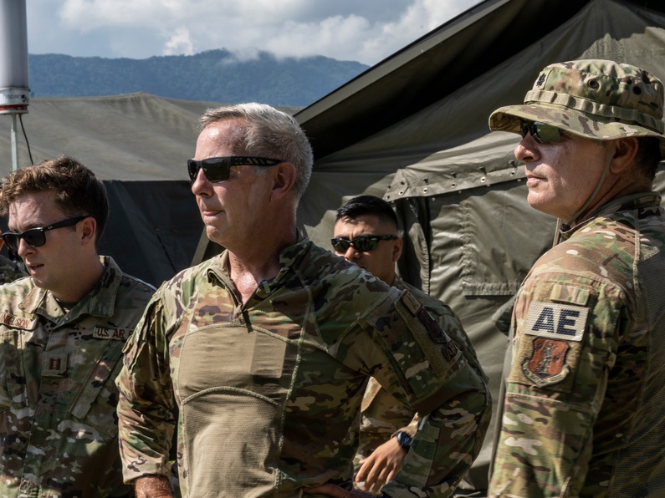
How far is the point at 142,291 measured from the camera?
11.1ft

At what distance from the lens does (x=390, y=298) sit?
2398mm

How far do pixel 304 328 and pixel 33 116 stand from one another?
11.8 meters

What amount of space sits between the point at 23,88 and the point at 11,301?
2930 millimetres

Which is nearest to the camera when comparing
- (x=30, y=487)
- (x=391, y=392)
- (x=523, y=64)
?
(x=391, y=392)

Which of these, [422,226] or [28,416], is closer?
[28,416]

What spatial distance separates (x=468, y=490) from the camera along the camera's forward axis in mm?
5928

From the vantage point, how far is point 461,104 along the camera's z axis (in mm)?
5882

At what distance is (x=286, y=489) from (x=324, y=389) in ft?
0.87

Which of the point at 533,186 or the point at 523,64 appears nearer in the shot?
the point at 533,186

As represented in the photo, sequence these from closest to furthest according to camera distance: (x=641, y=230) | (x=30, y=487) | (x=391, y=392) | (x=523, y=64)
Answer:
(x=641, y=230), (x=391, y=392), (x=30, y=487), (x=523, y=64)

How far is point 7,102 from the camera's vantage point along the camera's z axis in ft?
19.3

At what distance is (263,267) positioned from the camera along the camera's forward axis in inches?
98.1

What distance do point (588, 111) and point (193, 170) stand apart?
1.04m

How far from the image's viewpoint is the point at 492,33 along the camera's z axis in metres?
5.60

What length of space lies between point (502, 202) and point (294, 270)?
141 inches

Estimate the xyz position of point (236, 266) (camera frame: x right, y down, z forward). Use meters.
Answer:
(-0.27, 0.05, 2.53)

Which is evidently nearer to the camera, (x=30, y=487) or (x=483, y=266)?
(x=30, y=487)

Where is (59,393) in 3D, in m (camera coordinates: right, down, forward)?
(-0.94, 0.50, 3.15)

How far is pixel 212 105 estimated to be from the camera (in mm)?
15844

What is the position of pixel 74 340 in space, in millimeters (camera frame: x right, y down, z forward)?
(-910, 323, 3215)

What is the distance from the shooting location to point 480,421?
240cm

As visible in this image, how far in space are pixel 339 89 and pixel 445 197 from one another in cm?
100
